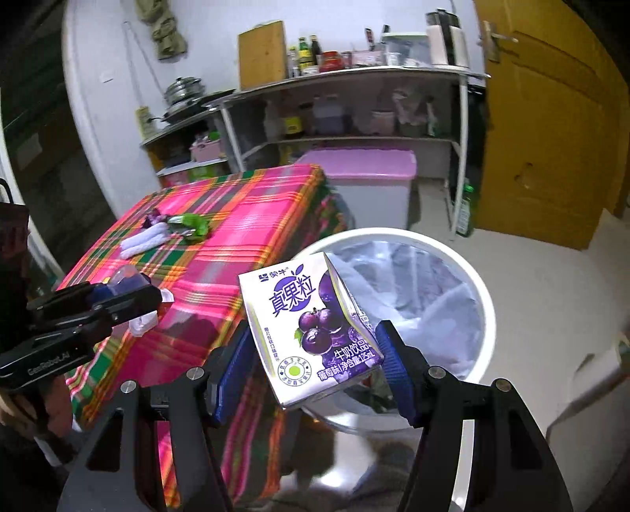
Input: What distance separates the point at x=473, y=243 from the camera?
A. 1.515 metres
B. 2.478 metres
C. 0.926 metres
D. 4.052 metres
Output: C.
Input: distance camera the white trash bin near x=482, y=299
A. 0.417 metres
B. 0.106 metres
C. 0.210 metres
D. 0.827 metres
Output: C.
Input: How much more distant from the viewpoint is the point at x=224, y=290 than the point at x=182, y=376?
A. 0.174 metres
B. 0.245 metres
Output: A.
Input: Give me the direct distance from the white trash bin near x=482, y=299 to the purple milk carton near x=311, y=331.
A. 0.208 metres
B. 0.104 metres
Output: A.
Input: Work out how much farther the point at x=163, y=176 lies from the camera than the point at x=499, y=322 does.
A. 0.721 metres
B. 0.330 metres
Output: A.
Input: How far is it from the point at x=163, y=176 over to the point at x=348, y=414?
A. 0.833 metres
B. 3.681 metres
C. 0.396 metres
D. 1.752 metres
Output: D.
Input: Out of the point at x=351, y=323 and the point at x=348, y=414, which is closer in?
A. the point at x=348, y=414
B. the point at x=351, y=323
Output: B.
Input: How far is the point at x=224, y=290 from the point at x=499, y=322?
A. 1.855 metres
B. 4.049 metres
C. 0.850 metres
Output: C.
